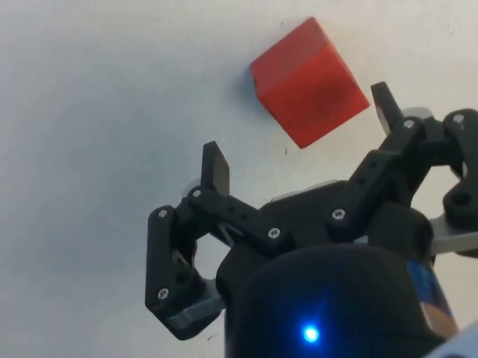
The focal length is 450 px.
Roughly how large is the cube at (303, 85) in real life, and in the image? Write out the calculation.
Actual size ~ 6.7 cm
Opposite edges: (276, 43), (333, 129)
Size in pixels = sqrt((333 - 276)**2 + (129 - 43)**2) = 103 px
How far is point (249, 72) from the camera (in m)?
0.307
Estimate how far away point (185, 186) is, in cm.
36.4
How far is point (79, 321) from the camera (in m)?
0.464
